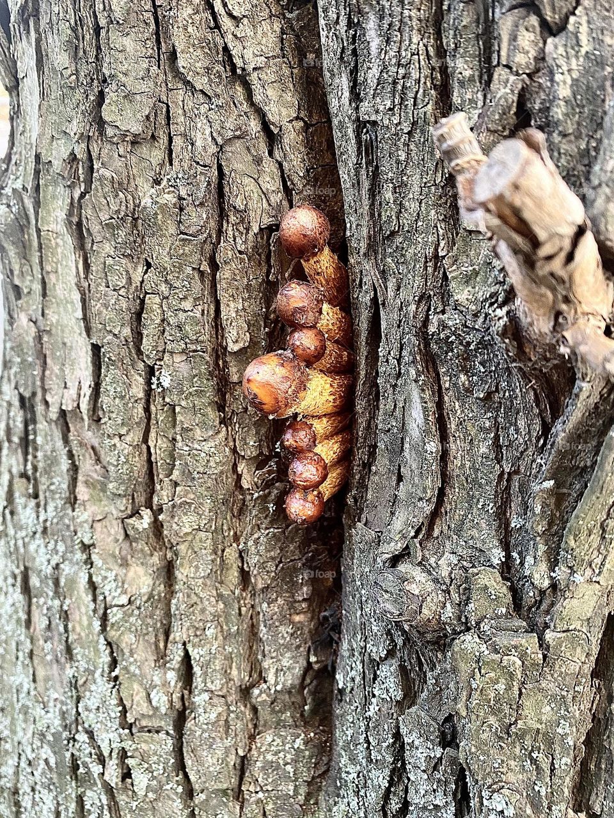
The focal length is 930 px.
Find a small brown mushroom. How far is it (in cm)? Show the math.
Position in the image: (293, 387)
Opposite edges: (243, 378), (350, 397)
Size in pixels = sqrt((350 - 243)^2 + (397 - 378)^2) = 109 px
Real size ≈ 3.9 cm
Depth = focal length * real size / size in pixels = 930 * 3.9 / 109 = 33.3 cm
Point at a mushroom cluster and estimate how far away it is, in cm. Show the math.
Position in the image: (309, 369)
Opposite edges: (309, 207), (309, 521)
Size in pixels = 521 - 207 = 314 px
Real size ≈ 11.9 cm
Depth = focal length * real size / size in pixels = 930 * 11.9 / 314 = 35.2 cm
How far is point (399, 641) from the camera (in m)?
0.351
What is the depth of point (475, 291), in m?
0.312
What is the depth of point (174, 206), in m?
0.358
